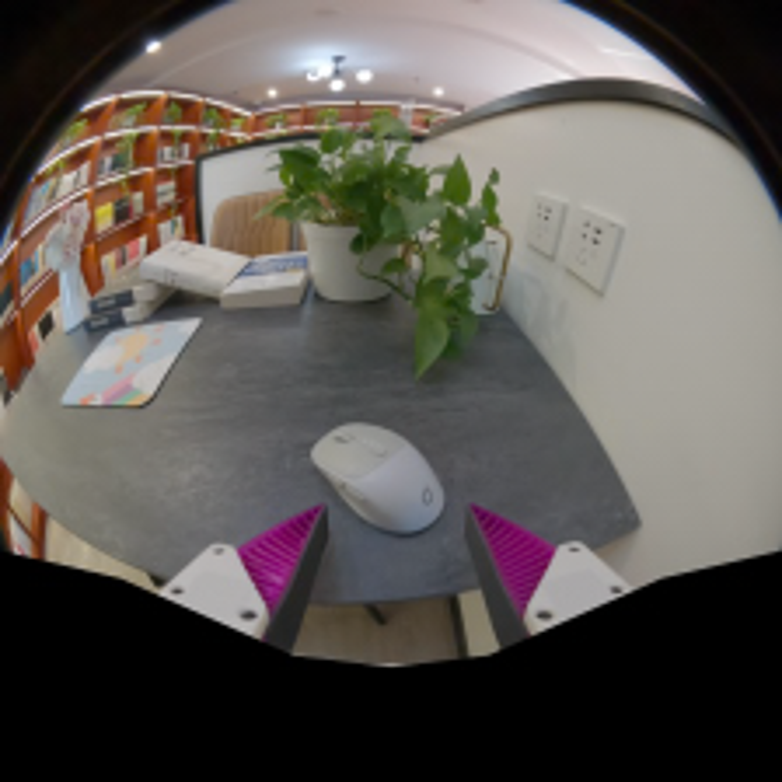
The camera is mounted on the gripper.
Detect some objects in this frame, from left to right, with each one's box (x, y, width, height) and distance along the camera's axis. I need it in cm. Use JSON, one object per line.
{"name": "book", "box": [140, 241, 108, 59], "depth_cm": 43.5}
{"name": "book", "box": [220, 251, 87, 56], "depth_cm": 45.7}
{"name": "green potted plant", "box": [258, 115, 245, 262], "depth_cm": 33.4}
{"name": "white computer mouse", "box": [311, 422, 132, 112], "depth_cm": 19.4}
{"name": "white wall socket", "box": [527, 196, 39, 62], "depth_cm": 34.1}
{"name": "white wall socket", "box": [566, 206, 59, 87], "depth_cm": 25.5}

